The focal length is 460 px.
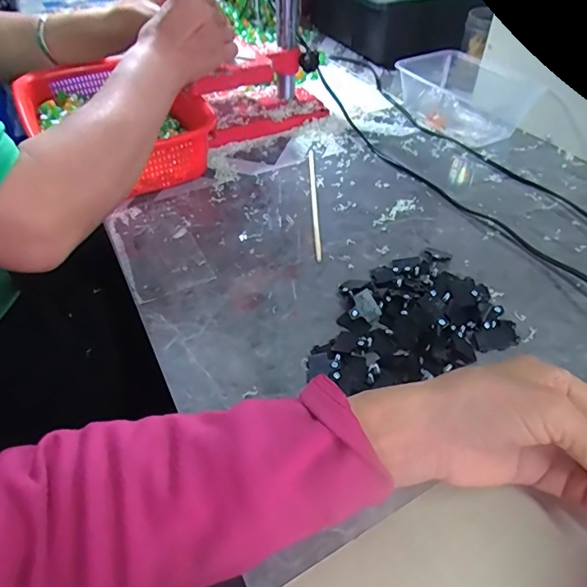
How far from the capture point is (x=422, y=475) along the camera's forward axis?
236 millimetres

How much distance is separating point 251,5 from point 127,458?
2.532ft

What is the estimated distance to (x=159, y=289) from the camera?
387 mm

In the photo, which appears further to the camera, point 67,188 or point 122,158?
point 122,158

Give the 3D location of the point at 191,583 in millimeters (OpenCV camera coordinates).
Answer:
(-51, 146, 231)

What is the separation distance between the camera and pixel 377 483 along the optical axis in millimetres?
226

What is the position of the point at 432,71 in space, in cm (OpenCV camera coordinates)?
(19.0, -30.4, 63.0)

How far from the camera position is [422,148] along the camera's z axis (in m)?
0.56

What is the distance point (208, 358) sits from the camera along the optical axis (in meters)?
0.34

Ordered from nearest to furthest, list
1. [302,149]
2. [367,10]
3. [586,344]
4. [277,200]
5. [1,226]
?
[1,226]
[586,344]
[277,200]
[302,149]
[367,10]

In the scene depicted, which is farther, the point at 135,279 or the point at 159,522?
the point at 135,279

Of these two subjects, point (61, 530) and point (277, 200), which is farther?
point (277, 200)

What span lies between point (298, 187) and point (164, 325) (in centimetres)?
22.3

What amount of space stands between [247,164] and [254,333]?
25.5 cm

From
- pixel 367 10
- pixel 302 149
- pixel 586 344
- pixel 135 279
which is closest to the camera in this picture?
pixel 586 344

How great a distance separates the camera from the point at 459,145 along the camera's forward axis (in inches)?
22.15

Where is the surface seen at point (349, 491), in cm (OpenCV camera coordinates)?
(2.8, 9.7, 22.6)

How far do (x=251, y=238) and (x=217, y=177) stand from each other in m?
0.11

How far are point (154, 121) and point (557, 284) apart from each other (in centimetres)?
37.0

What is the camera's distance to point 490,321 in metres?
0.35

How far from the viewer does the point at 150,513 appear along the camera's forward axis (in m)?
0.22

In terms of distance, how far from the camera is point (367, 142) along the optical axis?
566 millimetres

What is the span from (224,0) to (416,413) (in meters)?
0.78
